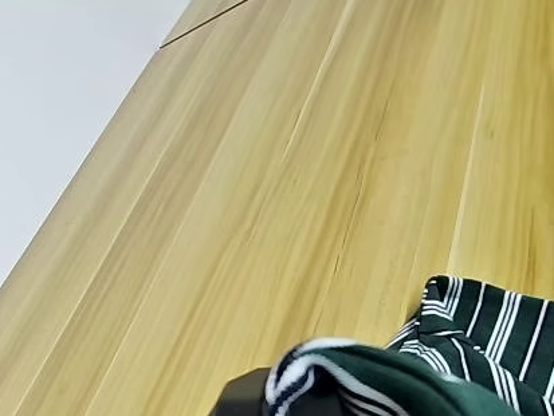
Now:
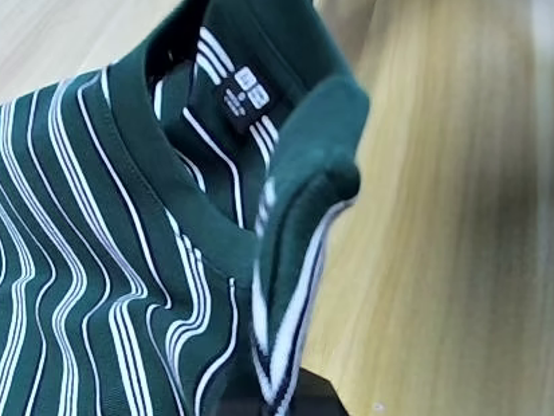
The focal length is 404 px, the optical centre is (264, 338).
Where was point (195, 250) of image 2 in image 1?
out of view
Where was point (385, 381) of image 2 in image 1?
out of view
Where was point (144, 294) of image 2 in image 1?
out of view
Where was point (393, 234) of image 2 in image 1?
out of view
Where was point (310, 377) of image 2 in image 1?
on the gripper
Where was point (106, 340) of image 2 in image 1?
out of view
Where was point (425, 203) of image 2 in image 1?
out of view
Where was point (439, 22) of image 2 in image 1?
out of view
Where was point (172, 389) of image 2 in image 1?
out of view
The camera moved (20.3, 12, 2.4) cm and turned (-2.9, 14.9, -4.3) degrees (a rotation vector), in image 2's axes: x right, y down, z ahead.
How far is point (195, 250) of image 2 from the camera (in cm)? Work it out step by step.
Same point in image 1: out of view, so can't triangulate
Depth by eye: about 15.0 cm
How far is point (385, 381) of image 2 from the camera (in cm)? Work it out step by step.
Same point in image 1: out of view, so can't triangulate
Depth by eye: about 13.5 cm
